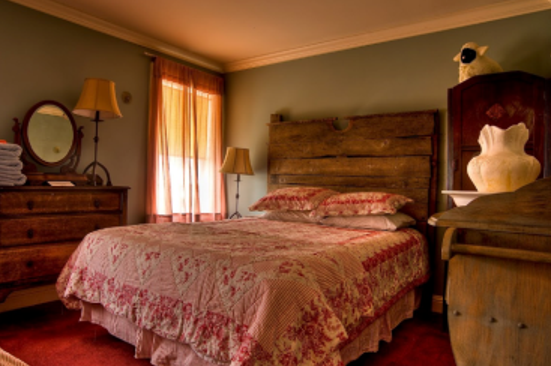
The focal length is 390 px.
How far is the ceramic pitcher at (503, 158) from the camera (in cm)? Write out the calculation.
Opposite edges: (466, 166), (540, 166)
True size ≈ 24.1 cm
Size in the image = 540 − 466 = 74 px
Depth = focal length × true size / size in the image = 390 × 24.1 / 74 = 127.0 cm
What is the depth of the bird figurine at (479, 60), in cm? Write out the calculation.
Opposite edges: (458, 80), (501, 68)
True size ≈ 30.7 cm
Size in the image = √((501 − 458)² + (80 − 68)²) = 45 px
Depth = focal length × true size / size in the image = 390 × 30.7 / 45 = 266.1 cm
